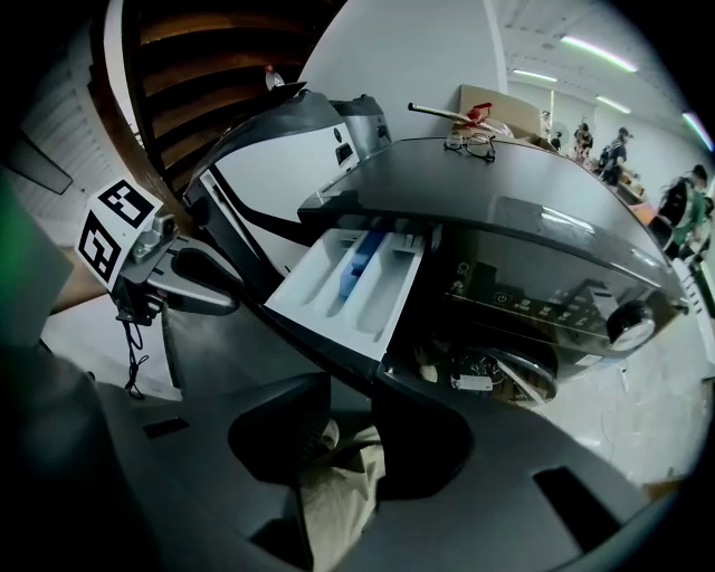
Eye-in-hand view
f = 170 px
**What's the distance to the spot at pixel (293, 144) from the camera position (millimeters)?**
Roughly 334 millimeters.

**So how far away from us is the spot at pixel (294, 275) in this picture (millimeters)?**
Roughly 194 millimeters.

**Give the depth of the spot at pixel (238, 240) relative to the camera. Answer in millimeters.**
Roughly 559 millimeters.

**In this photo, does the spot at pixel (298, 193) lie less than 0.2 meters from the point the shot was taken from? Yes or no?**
No.

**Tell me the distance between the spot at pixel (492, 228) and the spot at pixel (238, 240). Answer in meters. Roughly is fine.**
Roughly 0.73 meters.

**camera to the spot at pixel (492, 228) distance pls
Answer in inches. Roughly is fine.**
Roughly 4 inches.

